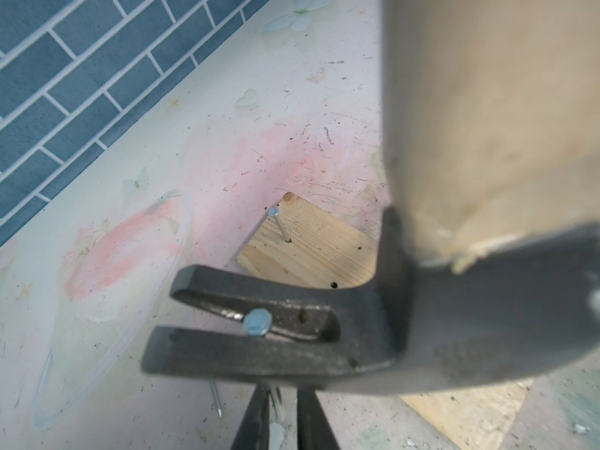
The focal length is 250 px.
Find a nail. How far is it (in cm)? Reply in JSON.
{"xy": [287, 236], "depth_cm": 21.2}
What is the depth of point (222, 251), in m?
0.272
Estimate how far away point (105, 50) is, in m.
0.370
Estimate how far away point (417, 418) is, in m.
0.175
